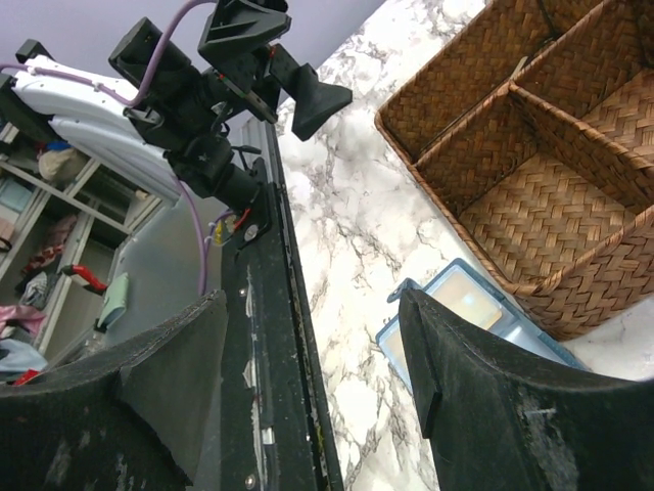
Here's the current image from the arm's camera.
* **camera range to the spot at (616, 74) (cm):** 31.2
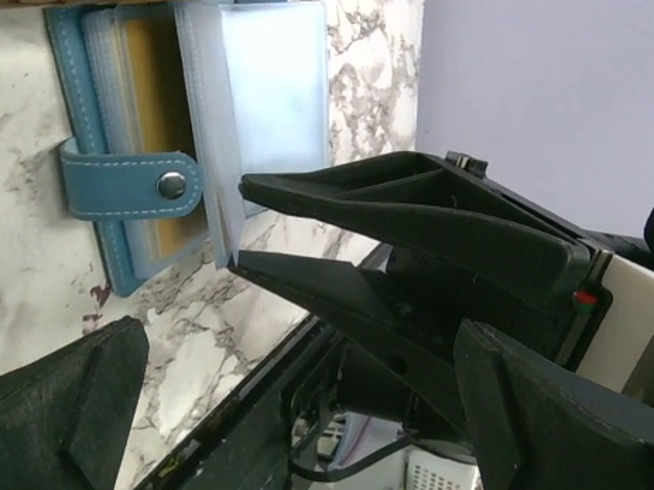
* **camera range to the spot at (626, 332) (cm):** 16.3
